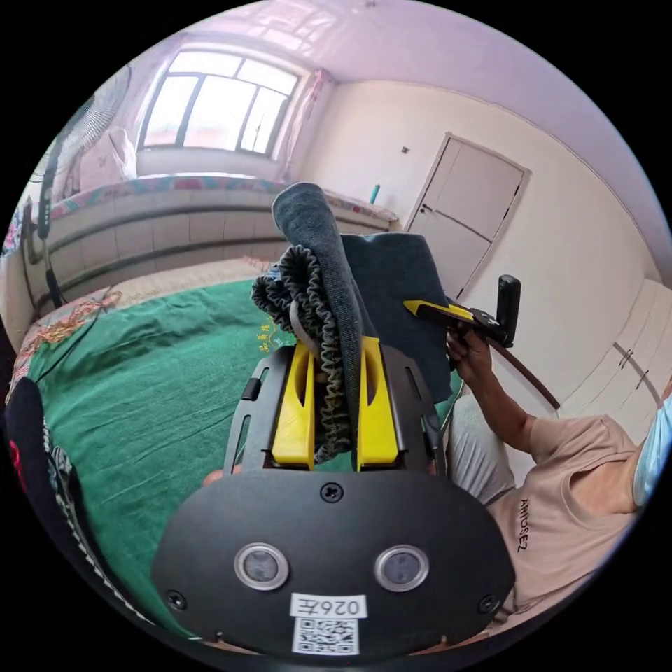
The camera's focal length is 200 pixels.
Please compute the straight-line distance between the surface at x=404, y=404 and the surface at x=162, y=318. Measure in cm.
They're about 70.9 centimetres apart.

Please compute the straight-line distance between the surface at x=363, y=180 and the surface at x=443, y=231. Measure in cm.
They're about 165.4 centimetres apart.

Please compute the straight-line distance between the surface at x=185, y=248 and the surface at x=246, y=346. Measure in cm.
They're about 115.7 centimetres apart.

